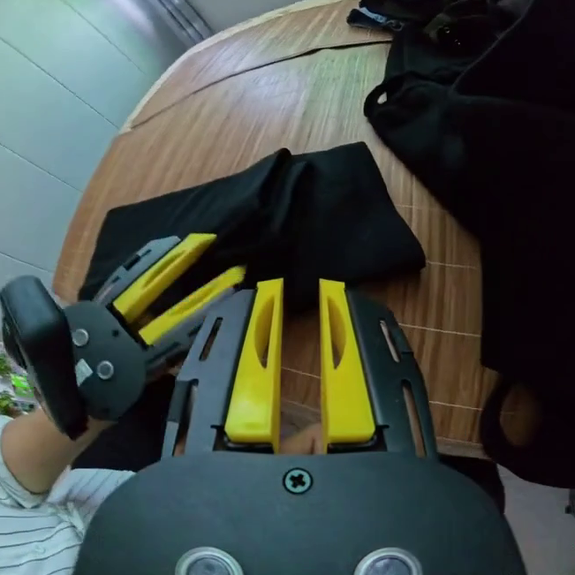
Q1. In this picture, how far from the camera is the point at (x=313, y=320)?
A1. 26.8 cm.

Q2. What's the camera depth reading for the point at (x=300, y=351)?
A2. 26.3 cm.

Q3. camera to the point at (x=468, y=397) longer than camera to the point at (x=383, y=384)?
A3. Yes.

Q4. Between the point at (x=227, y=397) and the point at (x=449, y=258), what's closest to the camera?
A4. The point at (x=227, y=397).

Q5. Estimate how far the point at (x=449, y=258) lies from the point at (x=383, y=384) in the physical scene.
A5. 22.8 cm.

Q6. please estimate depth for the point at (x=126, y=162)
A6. 65.6 cm.

